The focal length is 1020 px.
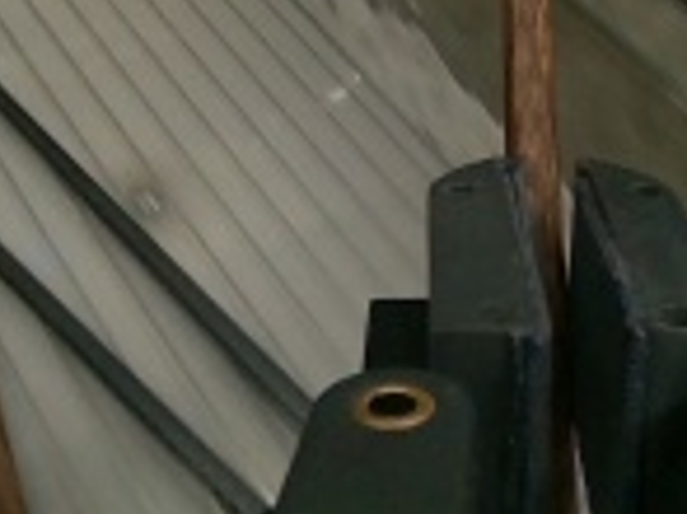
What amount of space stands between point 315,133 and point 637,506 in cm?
21.0

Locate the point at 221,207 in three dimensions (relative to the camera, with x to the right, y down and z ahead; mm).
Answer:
(-30, -13, 264)

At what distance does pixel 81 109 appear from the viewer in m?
0.281

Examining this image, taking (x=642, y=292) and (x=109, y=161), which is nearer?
(x=642, y=292)

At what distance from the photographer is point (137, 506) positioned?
8.53 inches

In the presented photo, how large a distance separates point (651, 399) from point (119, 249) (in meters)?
0.195

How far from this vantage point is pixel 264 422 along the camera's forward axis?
22.9 cm

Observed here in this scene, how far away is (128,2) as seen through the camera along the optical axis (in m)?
0.309

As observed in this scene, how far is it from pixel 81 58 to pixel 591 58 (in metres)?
0.152

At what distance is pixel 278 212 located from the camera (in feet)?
0.865

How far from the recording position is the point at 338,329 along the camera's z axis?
0.799 feet

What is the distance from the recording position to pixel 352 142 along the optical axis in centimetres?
27.9

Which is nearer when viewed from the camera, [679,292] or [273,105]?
[679,292]

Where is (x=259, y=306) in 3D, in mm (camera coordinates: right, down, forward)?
(-19, 11, 247)

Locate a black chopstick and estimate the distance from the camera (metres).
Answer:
[95,198], 0.261 metres

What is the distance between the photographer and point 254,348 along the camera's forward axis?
0.239 m

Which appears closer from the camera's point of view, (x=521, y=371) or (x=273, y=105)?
(x=521, y=371)

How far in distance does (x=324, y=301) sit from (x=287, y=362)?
0.061ft
